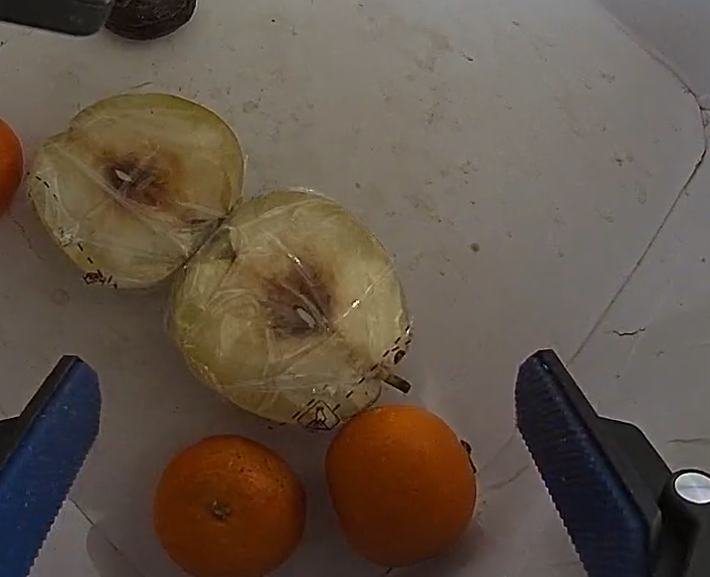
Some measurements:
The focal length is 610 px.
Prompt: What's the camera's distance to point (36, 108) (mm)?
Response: 198 mm from the camera.

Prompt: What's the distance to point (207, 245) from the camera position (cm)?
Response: Close to 16.0 cm.

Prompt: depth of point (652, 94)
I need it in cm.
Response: I'd estimate 24.3 cm.

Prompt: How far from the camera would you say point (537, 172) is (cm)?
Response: Close to 22.4 cm.

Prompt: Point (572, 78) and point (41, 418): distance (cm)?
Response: 23.5 cm or so.

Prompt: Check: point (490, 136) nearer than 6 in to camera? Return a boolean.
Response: false

